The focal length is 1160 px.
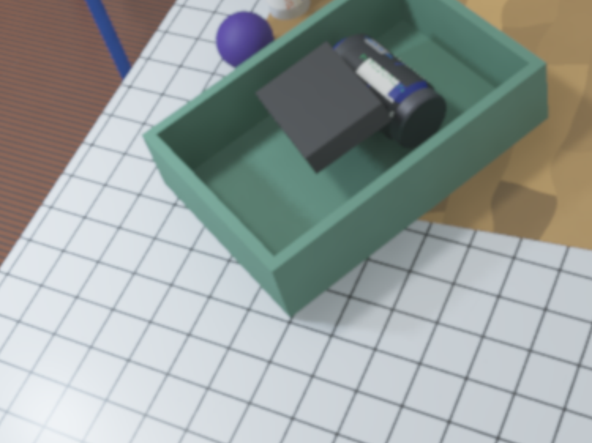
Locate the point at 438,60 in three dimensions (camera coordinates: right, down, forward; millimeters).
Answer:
(137, -155, 1110)

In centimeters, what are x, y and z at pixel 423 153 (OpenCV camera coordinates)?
(10.6, -5.6, 96.0)

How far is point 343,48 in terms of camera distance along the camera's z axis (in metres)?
1.059

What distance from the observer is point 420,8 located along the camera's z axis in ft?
3.611

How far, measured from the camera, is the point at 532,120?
1.035 metres

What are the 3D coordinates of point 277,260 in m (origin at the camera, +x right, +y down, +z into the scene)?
(-0.015, 0.031, 0.928)

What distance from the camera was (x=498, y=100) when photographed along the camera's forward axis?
0.977 meters

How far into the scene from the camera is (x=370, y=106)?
97.3 centimetres

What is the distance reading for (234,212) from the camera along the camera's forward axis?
1.054 meters

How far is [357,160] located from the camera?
3.480 feet

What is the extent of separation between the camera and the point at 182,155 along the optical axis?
1.068 m

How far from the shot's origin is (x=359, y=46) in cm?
105.6
